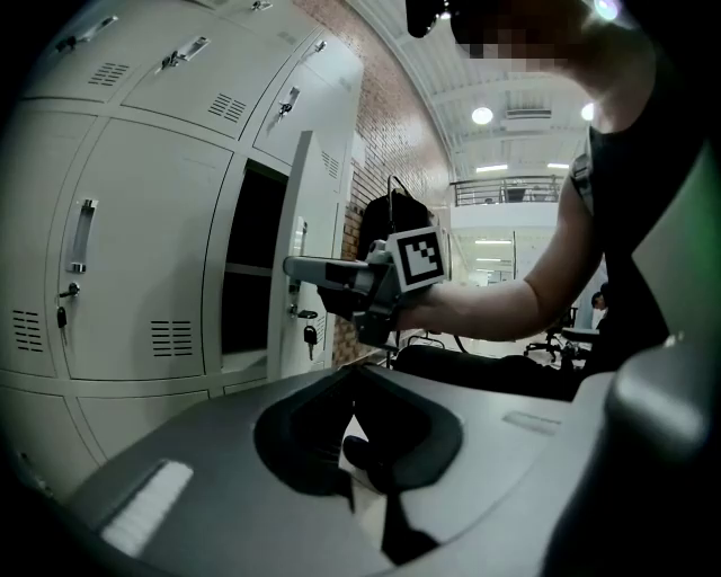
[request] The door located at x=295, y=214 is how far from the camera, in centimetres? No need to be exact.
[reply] Estimated at 20 centimetres.
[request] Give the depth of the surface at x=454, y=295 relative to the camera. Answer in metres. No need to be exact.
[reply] That's 0.21 metres.
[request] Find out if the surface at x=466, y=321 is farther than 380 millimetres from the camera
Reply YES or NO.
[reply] NO.
